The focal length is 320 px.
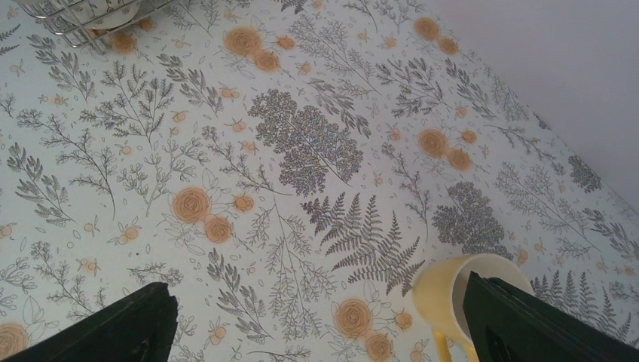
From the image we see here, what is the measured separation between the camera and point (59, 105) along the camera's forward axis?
14.13 inches

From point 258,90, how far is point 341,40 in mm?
139

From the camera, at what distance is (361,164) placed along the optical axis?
15.67 inches

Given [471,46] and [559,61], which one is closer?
[559,61]

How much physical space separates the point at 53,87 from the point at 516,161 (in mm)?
578

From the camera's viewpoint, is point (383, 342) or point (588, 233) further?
point (588, 233)

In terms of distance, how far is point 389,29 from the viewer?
460 mm

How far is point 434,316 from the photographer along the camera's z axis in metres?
0.305

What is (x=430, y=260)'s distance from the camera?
1.244 feet

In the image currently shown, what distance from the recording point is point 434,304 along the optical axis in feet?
0.980

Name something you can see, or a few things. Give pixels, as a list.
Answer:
- yellow mug [453,298]

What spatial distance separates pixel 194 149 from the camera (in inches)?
14.56

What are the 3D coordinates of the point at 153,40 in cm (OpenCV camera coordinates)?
(-20.8, -17.8, 39.8)

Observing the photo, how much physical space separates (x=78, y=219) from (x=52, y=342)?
33.7 centimetres

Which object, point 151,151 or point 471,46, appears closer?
point 151,151

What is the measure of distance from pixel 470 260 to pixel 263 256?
0.675 ft

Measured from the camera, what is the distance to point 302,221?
1.207 ft

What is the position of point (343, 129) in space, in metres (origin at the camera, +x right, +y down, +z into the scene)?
(0.029, -0.068, 0.407)
